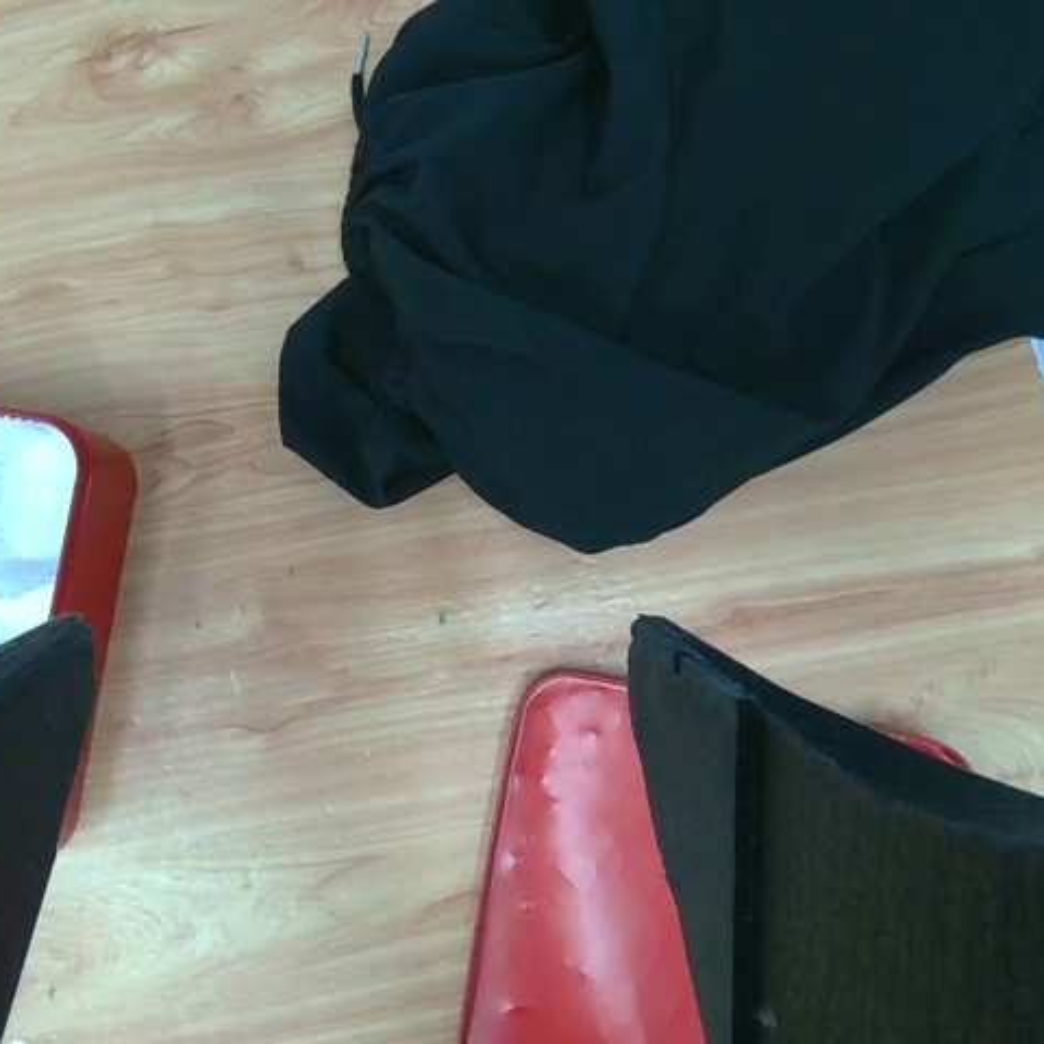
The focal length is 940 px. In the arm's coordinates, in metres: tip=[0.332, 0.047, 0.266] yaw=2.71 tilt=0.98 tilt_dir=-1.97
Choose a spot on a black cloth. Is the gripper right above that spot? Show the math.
Black cloth: pixel (714, 207)
Going straight down, the gripper lands at: (414, 630)
Offset right in the image ≈ 0.118 m
Offset up in the image ≈ 0.162 m
Image right, in the arm's axes = (cos(yaw), sin(yaw)) = (cos(2.71), sin(2.71)) = (-0.908, 0.418)
Image up, in the arm's axes = (-sin(yaw), cos(yaw)) = (-0.418, -0.908)
Move = offset right × image right + offset up × image up = 0.118 × (-0.908, 0.418) + 0.162 × (-0.418, -0.908) = (-0.175, -0.098) m
Goal = tip + move = (0.332, 0.047) + (-0.175, -0.098) = (0.157, -0.051) m
Distance to move = √((-0.175)² + (-0.098)²) = 0.201 m
Lined up (within 0.02 m)? 0.201 ≥ 0.02, so no
